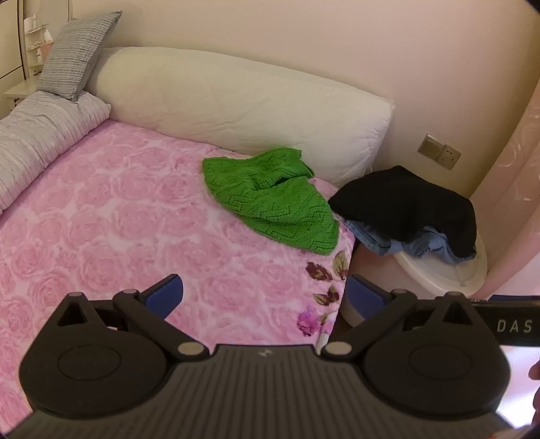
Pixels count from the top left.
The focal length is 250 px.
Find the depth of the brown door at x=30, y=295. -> I can't answer that: there isn't a brown door in the photo.
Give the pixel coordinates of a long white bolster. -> x=236, y=105
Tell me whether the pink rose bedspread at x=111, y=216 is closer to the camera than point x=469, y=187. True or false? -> True.
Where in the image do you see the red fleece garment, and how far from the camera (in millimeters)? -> I don't see a red fleece garment.
